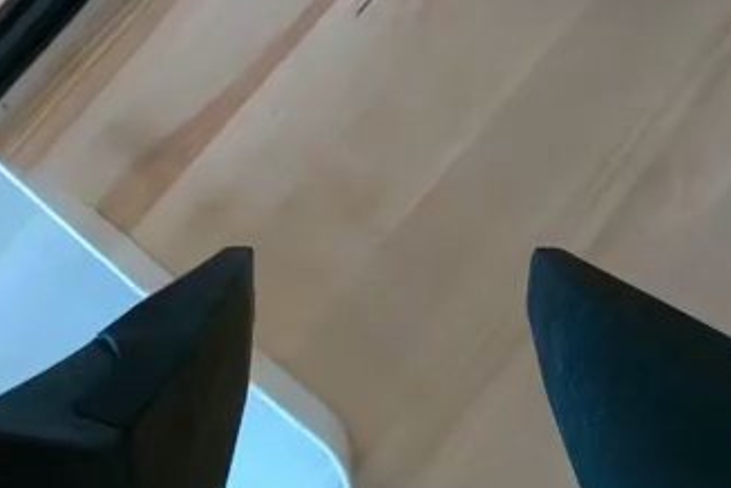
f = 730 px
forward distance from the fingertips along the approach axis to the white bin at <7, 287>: 18.7 centimetres.
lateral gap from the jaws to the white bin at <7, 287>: 15.9 centimetres to the left.
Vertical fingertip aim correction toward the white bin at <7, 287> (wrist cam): Down.
